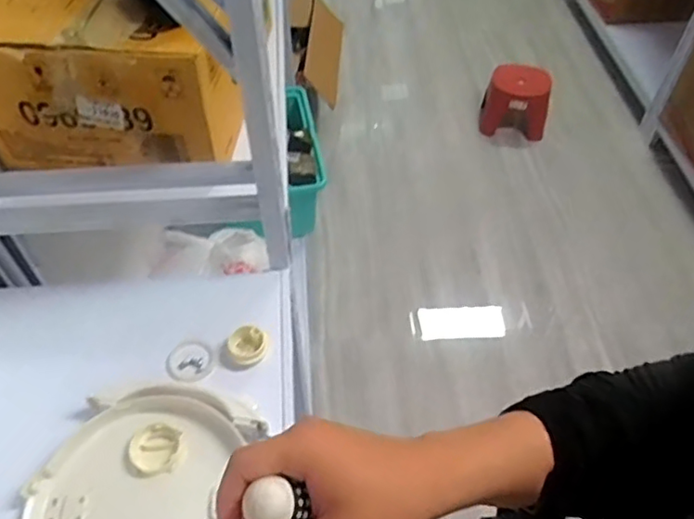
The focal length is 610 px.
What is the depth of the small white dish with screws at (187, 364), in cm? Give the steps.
Opposite edges: (166, 361), (213, 361)
True span ≈ 5.4 cm
Span in the image = 213 - 166 = 47 px
Distance = focal length × true span / span in the image = 610 × 5.4 / 47 = 70.1 cm
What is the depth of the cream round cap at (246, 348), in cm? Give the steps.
Opposite edges: (225, 345), (267, 345)
True span ≈ 4.7 cm
Span in the image = 267 - 225 = 42 px
Distance = focal length × true span / span in the image = 610 × 4.7 / 42 = 68.3 cm
